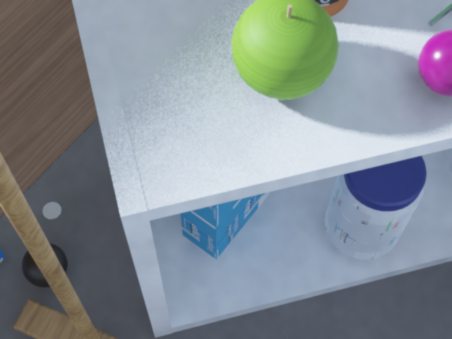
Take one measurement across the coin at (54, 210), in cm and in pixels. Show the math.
Physical size ≈ 1.8 cm
Endpoints: (42, 210), (61, 210)
Apparent size = 61 − 42 = 19 px
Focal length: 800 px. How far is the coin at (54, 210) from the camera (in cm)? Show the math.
Depth = focal length × physical size / apparent size = 800 × 1.8 / 19 = 75.8 cm
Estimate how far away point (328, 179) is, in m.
0.81
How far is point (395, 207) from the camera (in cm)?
66.0
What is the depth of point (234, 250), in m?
0.78
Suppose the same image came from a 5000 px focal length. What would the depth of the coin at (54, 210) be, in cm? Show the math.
Depth = focal length × physical size / apparent size = 5000 × 1.8 / 19 = 473.7 cm
